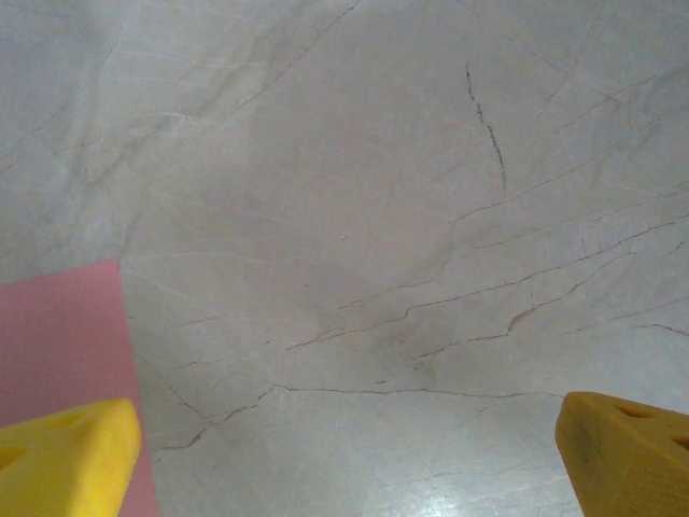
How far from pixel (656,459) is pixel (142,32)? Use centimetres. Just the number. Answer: 22.2
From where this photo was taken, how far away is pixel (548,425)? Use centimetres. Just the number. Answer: 14.0
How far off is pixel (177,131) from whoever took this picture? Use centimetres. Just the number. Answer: 17.9
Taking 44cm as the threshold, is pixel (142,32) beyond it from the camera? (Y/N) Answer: N
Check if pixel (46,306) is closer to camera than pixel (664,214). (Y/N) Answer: N
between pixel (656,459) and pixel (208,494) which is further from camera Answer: pixel (208,494)
